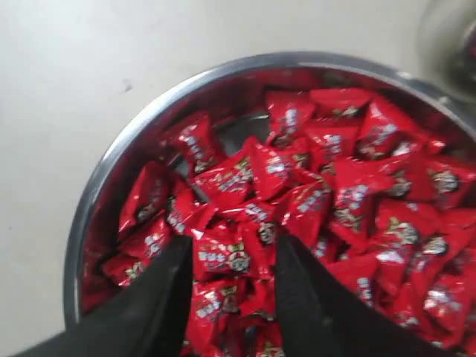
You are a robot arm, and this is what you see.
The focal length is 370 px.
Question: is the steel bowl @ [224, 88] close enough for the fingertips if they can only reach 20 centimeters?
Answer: Yes.

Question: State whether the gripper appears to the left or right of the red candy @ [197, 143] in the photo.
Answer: right

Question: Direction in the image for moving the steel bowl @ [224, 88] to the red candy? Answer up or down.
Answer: down

